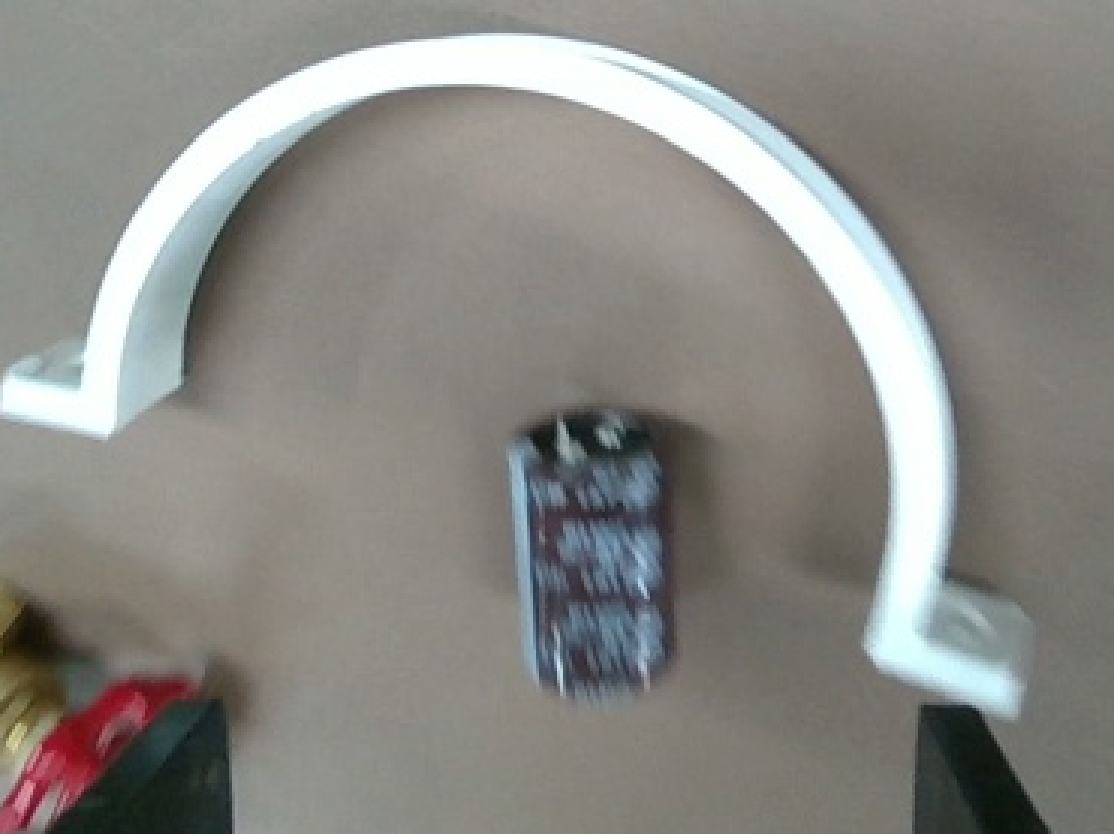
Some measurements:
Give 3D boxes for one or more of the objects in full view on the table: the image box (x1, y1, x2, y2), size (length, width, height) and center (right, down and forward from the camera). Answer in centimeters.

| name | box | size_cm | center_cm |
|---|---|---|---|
| white plastic arch bracket | [0, 36, 1033, 717] | [19.4, 9.2, 2.5] | [-0.2, -2.1, 20.7] |
| brown cylindrical capacitor | [509, 409, 674, 702] | [4.8, 2.7, 2.7] | [0.9, 2.4, 22.1] |

